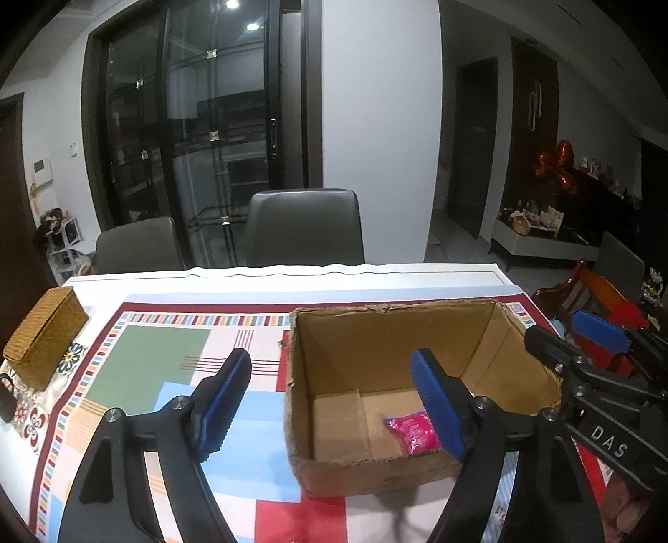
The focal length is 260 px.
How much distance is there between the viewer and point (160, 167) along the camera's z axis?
119.3 centimetres

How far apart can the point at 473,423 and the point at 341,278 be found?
49.7cm

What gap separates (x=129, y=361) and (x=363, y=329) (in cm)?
41.4

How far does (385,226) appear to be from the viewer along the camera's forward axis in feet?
4.387

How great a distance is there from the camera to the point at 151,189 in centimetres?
127.0

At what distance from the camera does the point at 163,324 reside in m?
0.427

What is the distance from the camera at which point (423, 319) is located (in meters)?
0.253

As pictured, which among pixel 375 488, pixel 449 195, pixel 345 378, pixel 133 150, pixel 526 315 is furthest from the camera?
pixel 449 195

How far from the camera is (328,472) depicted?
129 mm

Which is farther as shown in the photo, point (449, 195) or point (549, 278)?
point (449, 195)

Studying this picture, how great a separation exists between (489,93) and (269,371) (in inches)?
120.43

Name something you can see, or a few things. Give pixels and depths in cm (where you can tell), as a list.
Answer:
- woven box (44, 338)
- pink packet (413, 432): 24.0 cm
- patterned tablecloth (167, 359): 35.6 cm

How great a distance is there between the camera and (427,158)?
1125 mm

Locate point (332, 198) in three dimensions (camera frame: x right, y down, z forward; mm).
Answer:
(3, -278, 805)

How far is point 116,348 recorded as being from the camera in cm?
36.2

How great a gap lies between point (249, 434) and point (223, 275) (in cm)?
40.1

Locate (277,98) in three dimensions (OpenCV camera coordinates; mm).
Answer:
(-269, -921, 1015)

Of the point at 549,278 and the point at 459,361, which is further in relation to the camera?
the point at 549,278
